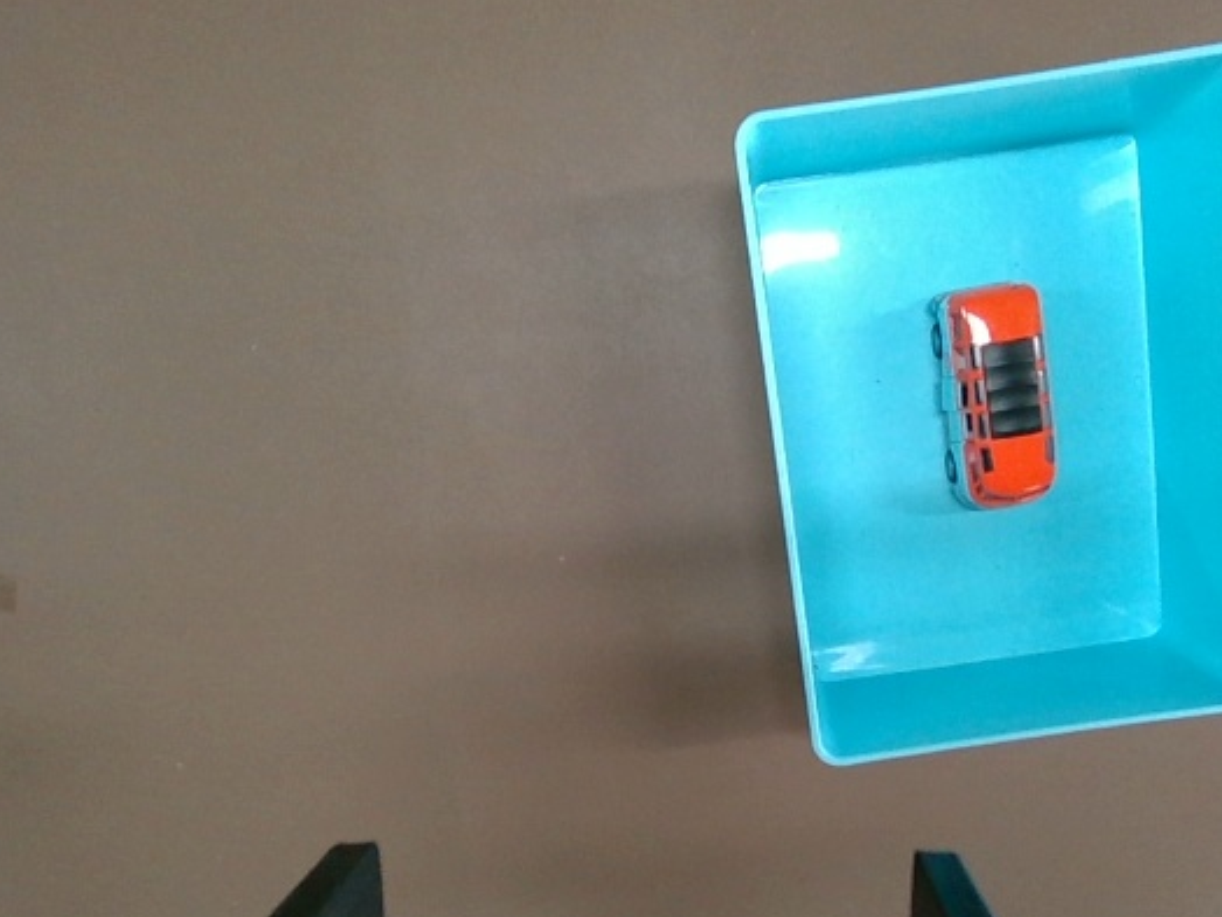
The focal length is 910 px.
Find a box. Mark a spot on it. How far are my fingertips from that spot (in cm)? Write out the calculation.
Where the fingertips would meet: at (655, 873), depth: about 16.4 cm
Box: at (1013, 703), depth: about 50.6 cm
Ahead = object depth - fingertip depth = 50.6 - 16.4 = 34.2 cm
Right of the fingertips: about 17.8 cm
Down from the fingertips: about 2.9 cm
Distance = sqrt(ahead^2 + right^2 + down^2) = sqrt(34.2^2 + 17.8^2 + 2.9^2) = 38.7 cm
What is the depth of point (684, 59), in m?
0.498
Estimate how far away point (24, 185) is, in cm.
50.9
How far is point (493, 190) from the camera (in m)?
0.510
